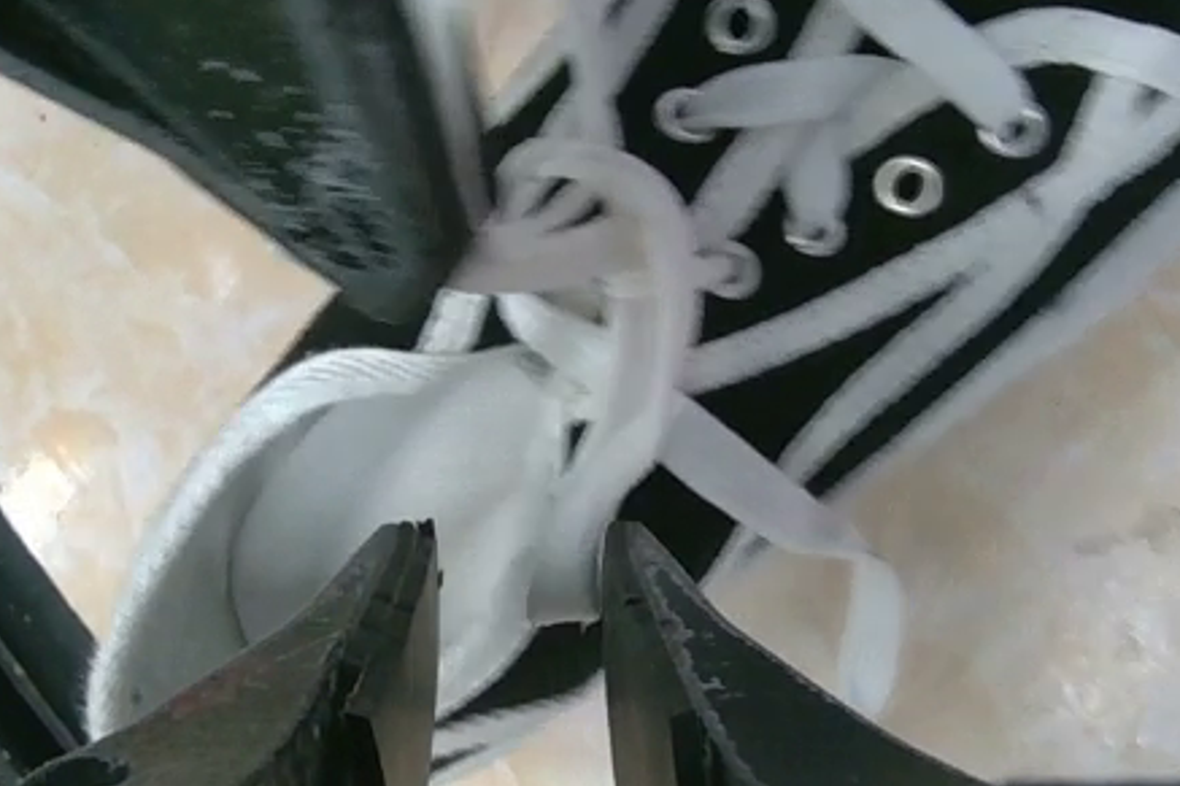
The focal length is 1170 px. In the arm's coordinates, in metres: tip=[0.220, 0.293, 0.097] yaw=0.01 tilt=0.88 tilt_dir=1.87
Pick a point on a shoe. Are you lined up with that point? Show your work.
Shoe: pixel (919, 82)
Going straight down, the gripper lands at: (552, 530)
Error right in the image ~ 0.048 m
Error up in the image ~ 0.064 m
Image right, in the arm's axes = (cos(yaw), sin(yaw)) = (cos(0.01), sin(0.01)) = (1.000, 0.010)
Image up, in the arm's axes = (-sin(yaw), cos(yaw)) = (-0.010, 1.000)
Move = error right * image right + error up * image up = 0.048 * (1.000, 0.010) + 0.064 * (-0.010, 1.000) = (0.047, 0.064) m
New position = tip + move = (0.220, 0.293) + (0.047, 0.064) = (0.267, 0.357) m
Distance to move = sqrt(0.047**2 + 0.064**2) = 0.079 m
Lined up (within 0.02 m)? 0.079 >= 0.02, so no
